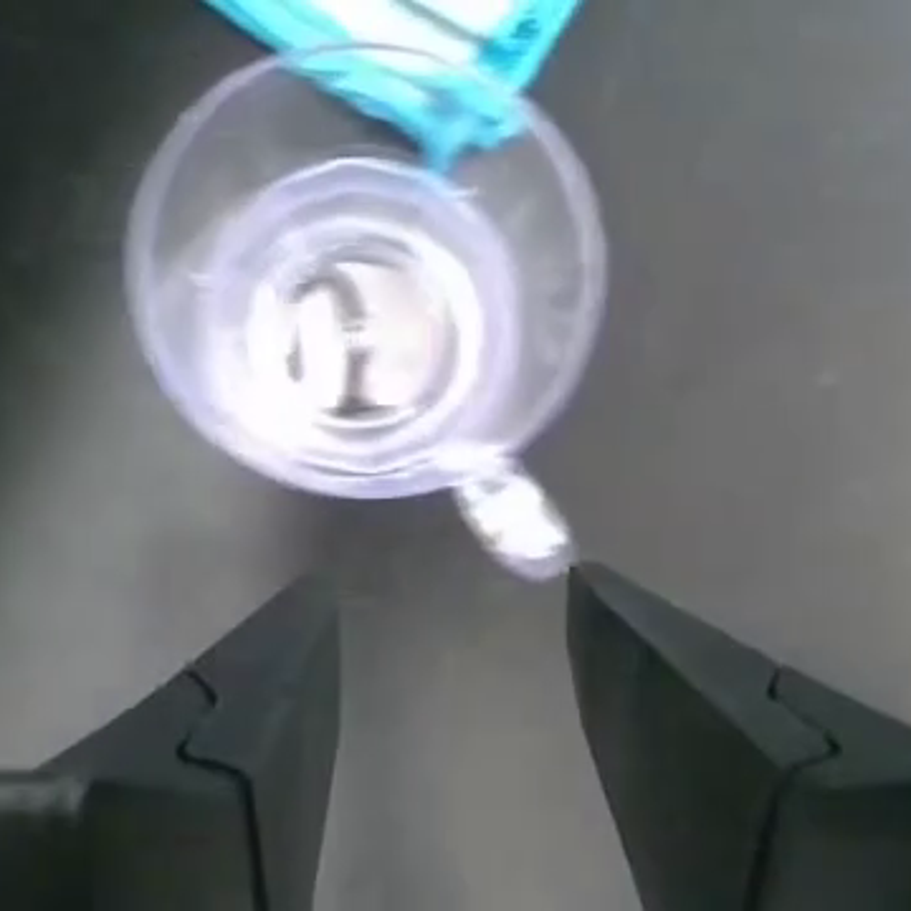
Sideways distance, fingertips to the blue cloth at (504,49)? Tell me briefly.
Looks like 1.9 cm to the right.
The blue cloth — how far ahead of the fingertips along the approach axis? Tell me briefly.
Looks like 12.6 cm.
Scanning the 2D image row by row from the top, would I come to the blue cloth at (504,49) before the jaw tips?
Yes.
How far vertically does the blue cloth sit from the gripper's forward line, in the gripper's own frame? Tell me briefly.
Estimate: 8.3 cm up.
